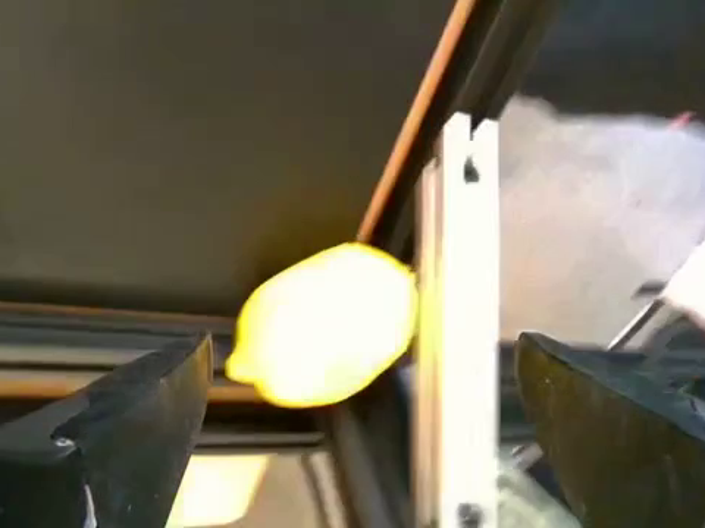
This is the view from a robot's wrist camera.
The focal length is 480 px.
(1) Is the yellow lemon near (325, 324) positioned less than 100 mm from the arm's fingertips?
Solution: yes
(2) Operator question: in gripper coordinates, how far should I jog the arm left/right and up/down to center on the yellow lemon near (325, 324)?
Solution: left: 3 mm / down: 20 mm
